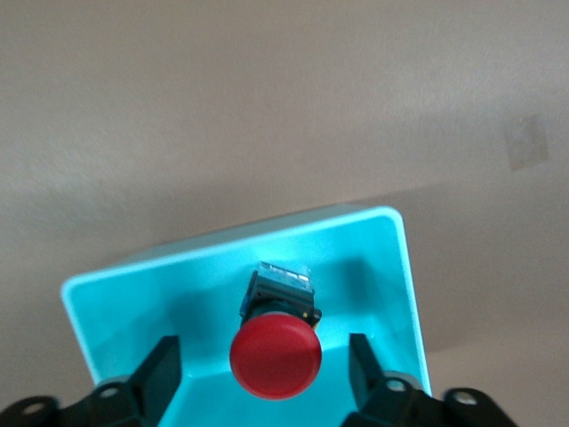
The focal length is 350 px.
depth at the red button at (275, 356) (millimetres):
138
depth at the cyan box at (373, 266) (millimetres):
193
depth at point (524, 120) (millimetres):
201
